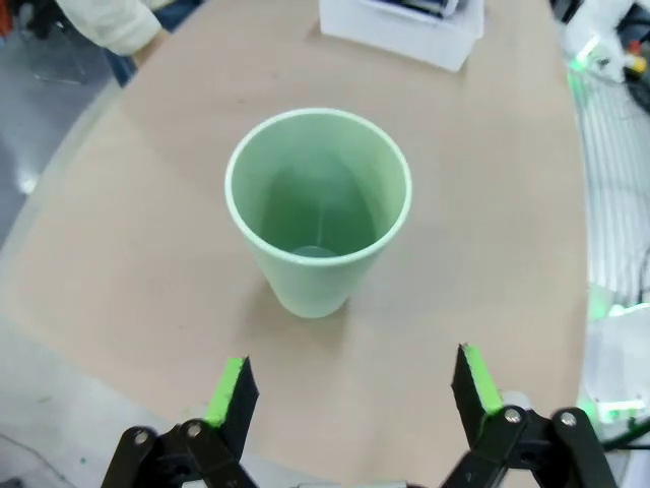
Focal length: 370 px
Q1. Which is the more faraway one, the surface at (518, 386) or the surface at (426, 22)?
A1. The surface at (426, 22)

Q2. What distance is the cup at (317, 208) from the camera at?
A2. 27.8 cm

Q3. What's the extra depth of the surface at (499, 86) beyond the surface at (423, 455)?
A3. 16.2 cm

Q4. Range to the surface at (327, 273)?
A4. 16.8 cm

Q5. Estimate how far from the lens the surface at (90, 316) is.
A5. 28.9 cm

